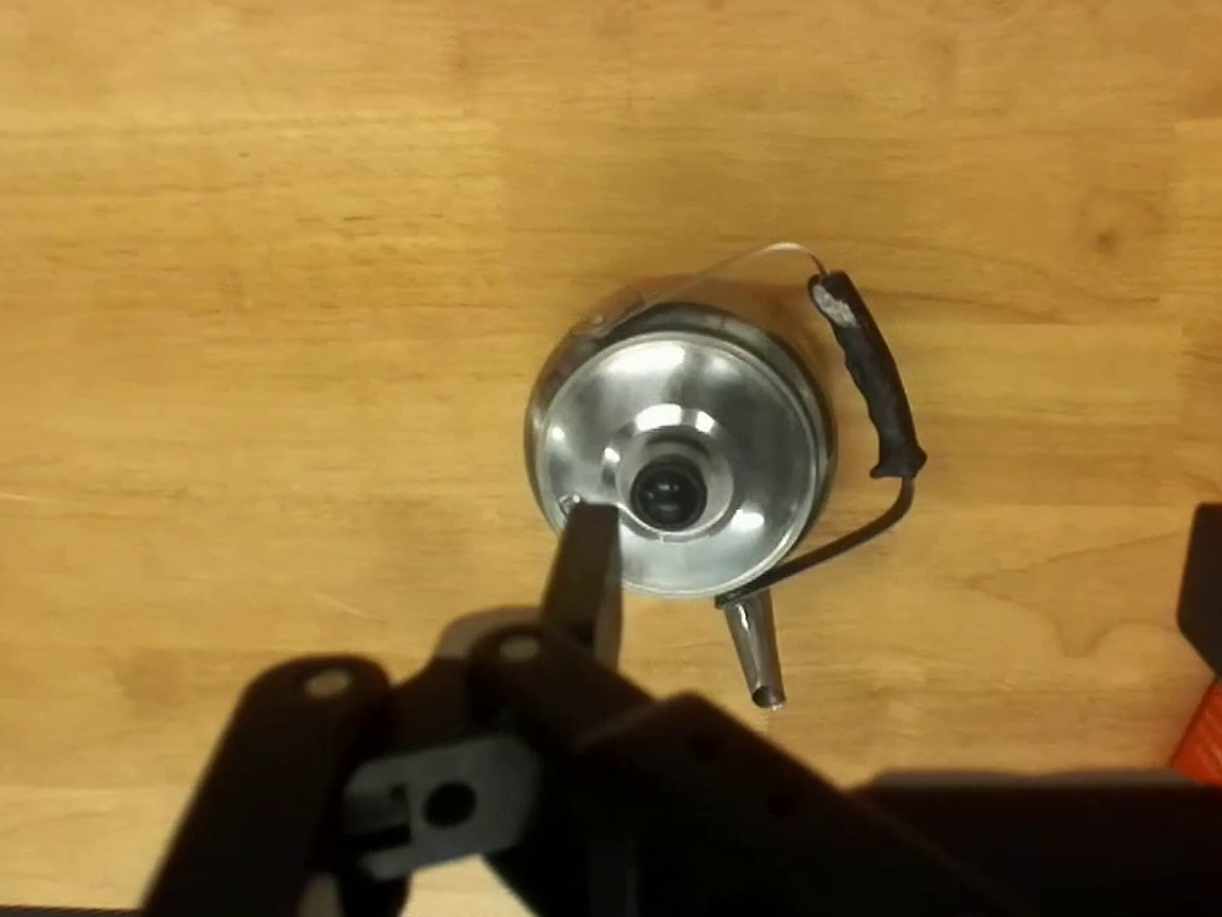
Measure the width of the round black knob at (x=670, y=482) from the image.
To fit around the round black knob at (x=670, y=482), the fingers should spread 24 millimeters.
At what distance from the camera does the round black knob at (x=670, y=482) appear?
From where the picture was taken, the round black knob at (x=670, y=482) is about 337 millimeters away.
